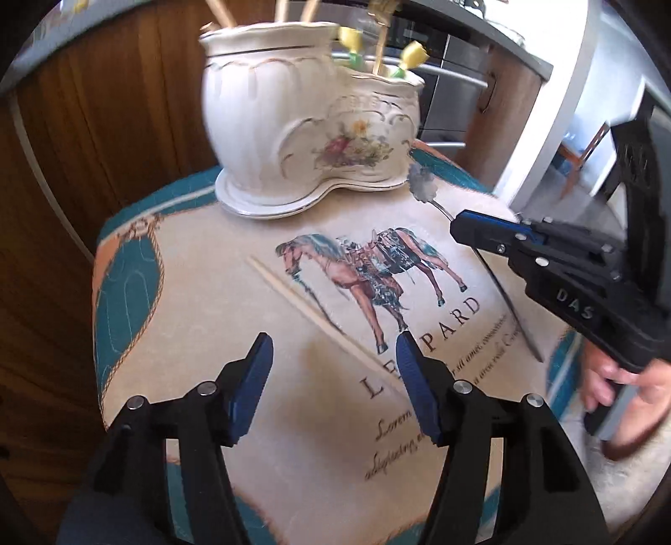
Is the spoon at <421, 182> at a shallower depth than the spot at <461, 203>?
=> Yes.
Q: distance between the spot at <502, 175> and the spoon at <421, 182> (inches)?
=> About 45.7 in.
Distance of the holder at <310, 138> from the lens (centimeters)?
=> About 14.5 cm.
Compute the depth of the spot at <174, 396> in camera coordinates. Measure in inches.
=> About 4.7 in.
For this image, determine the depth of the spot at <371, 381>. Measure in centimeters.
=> About 14.0 cm.
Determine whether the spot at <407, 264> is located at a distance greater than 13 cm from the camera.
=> Yes.
